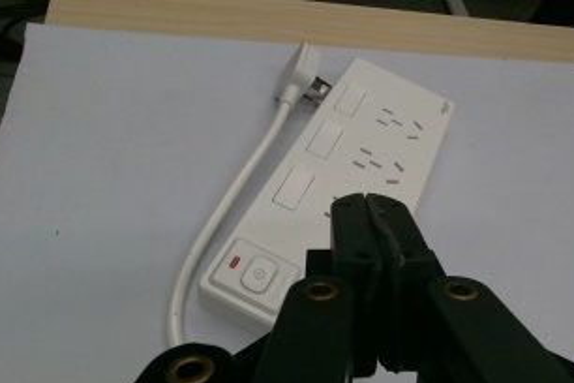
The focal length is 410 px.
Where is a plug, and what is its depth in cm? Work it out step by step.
Pixel: (301, 83)
Edge pixels: (285, 68), (328, 90)
Size in pixels = √((328 − 285)² + (90 − 68)²) = 48 px
Physical size ≈ 3.4 cm
Depth = focal length × physical size / size in pixels = 410 × 3.4 / 48 = 29.0 cm
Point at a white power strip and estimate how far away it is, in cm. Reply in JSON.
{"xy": [366, 145], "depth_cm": 26.4}
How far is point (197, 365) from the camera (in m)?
0.062
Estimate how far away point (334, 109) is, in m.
0.274
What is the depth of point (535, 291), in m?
0.264
